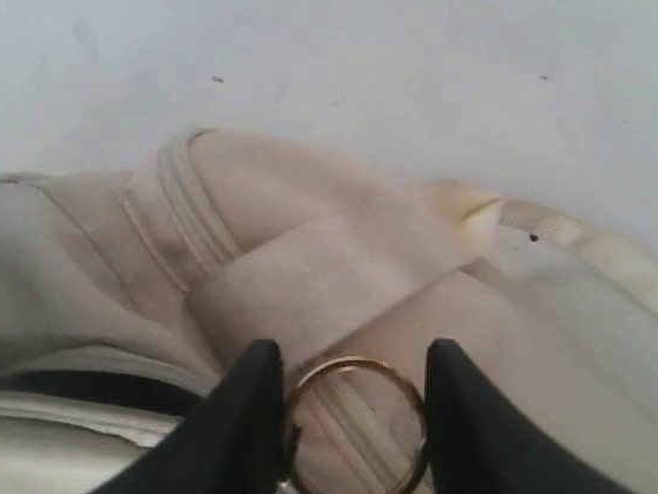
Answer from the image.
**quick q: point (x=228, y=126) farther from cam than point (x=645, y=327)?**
yes

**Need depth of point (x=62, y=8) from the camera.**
38 cm

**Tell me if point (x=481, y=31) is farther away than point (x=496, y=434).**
yes

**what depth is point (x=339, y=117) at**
31 cm

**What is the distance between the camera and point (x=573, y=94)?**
26 cm

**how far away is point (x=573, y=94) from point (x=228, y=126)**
19 cm

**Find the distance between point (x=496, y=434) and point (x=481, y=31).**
24 cm

